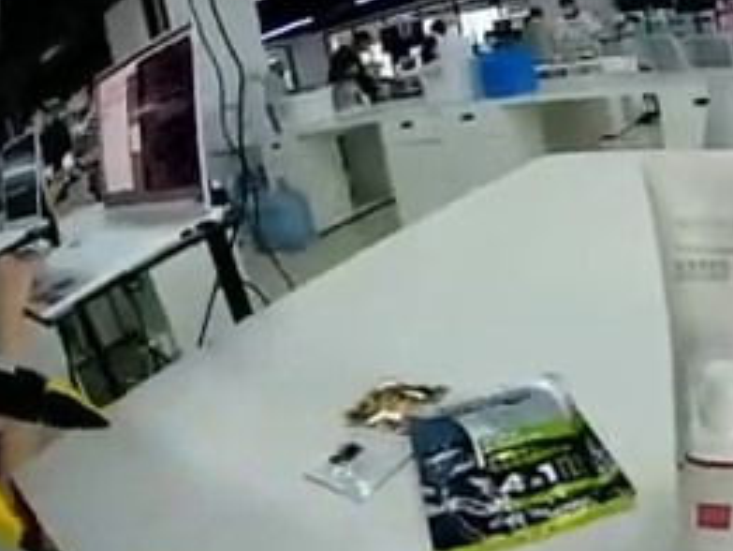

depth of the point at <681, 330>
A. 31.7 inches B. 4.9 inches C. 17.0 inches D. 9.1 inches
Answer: D
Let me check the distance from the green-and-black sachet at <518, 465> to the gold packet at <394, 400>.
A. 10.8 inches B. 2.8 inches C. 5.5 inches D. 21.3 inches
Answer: C
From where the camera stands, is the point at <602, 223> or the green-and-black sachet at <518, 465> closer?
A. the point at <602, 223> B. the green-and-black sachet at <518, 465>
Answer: B
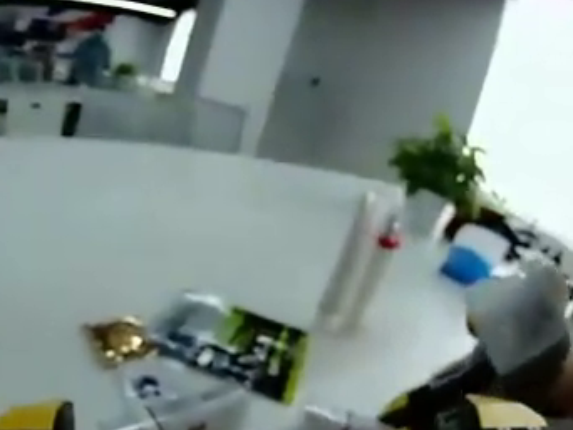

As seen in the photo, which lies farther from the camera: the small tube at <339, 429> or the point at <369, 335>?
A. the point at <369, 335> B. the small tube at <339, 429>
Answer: A
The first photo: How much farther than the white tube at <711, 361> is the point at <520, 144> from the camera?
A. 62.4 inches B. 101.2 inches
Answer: B
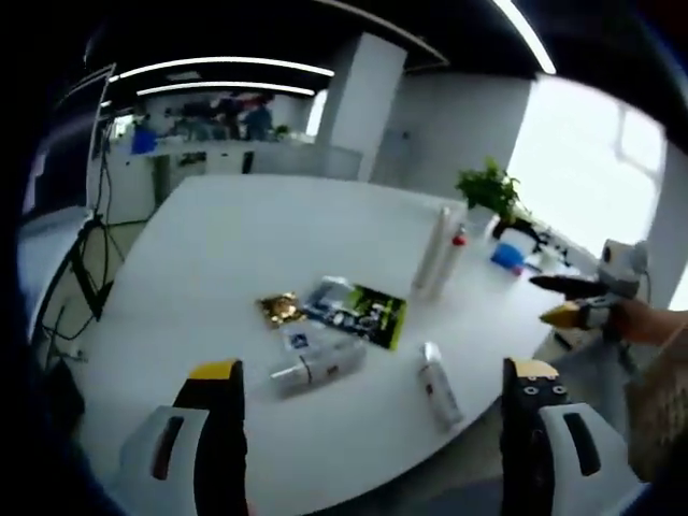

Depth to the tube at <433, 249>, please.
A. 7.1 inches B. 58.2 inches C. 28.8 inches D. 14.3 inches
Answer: D
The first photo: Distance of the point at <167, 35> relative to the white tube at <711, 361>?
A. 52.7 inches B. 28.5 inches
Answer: B
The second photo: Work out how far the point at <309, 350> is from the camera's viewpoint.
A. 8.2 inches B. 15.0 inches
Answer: B
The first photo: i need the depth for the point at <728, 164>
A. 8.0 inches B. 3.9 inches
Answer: A
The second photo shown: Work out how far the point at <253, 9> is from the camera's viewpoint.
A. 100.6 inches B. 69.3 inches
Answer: A
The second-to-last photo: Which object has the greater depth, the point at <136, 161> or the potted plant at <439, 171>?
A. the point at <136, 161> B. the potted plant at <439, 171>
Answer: B
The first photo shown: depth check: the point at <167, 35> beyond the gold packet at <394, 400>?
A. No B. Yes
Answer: B
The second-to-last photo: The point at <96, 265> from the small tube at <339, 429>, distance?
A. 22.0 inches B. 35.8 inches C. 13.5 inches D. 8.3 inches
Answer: C
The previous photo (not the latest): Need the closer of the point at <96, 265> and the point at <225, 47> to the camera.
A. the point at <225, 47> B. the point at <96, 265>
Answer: B
